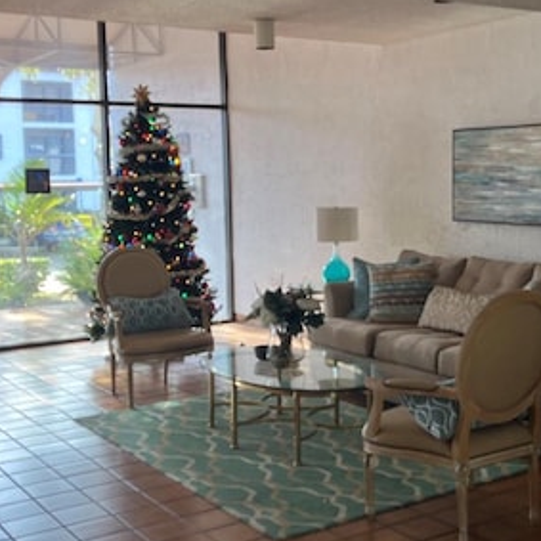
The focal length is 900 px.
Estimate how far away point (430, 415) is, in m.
4.008
